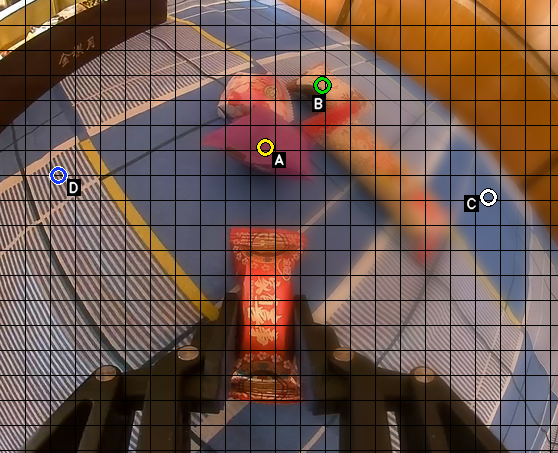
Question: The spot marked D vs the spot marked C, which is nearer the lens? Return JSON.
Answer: {"answer": "spot marked D"}

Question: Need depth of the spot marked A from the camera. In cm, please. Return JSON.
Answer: {"answer_cm": 13.0}

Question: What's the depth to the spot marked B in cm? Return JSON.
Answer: {"answer_cm": 18.2}

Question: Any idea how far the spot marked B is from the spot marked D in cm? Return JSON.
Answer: {"answer_cm": 19.0}

